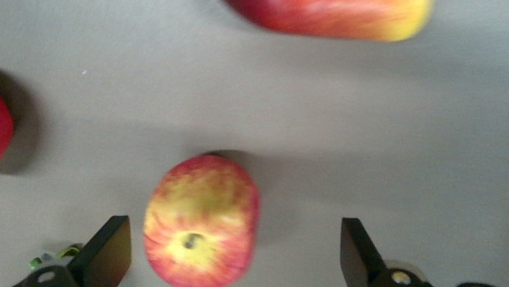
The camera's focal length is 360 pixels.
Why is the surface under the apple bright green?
The surface isn't bright green; it is grey.

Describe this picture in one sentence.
A red and yellow apple sits on a plain grey surface between two dark gripper fingers, with parts of other reddish objects at the top and left edges.

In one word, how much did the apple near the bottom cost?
Unknown

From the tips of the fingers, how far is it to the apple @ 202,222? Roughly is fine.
~0.03m

